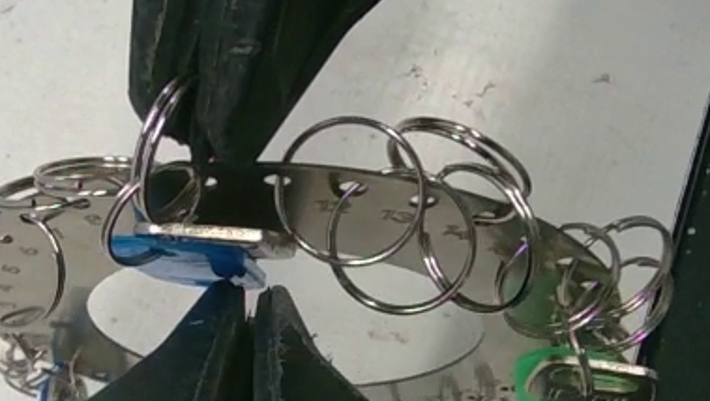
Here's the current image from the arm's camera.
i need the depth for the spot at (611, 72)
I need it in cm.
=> From where the picture was taken, the spot at (611, 72) is about 32.0 centimetres away.
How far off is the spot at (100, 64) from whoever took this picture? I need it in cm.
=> The spot at (100, 64) has a depth from the camera of 34.4 centimetres.
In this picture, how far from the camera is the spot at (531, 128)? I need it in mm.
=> From where the picture was taken, the spot at (531, 128) is about 313 millimetres away.
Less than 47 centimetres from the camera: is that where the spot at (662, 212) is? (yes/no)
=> Yes.
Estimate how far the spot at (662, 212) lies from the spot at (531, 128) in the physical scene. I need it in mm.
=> Straight-line distance, the spot at (531, 128) to the spot at (662, 212): 55 millimetres.
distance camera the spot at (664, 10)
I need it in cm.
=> The spot at (664, 10) appears at a camera distance of 33.0 centimetres.
